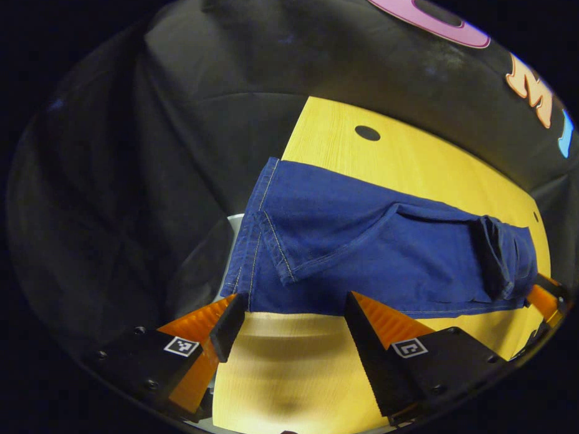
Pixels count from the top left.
Query: Along the viewing direction, how far away is the point at x=365, y=304? Roughly is fine.
Result: roughly 111 mm
Query: Camera distance of the point at x=197, y=322? Roughly is fine.
Result: roughly 89 mm
Query: In this picture, how far from the camera is the point at x=214, y=342? Roughly is fine.
Result: roughly 77 mm
Query: Check if the point at x=406, y=331 is closer to camera than the point at x=221, y=313. Write 1 for yes and 0 for no.
Result: 1
Query: How far off is the point at x=375, y=340 from whoever took this picture? Roughly is fine.
Result: roughly 74 mm
Query: Estimate the camera's range to the point at x=438, y=337. Roughly is fine.
Result: roughly 54 mm
Query: how far the point at x=406, y=331 from the point at x=221, y=313
Roughly is fine.
Result: roughly 106 mm
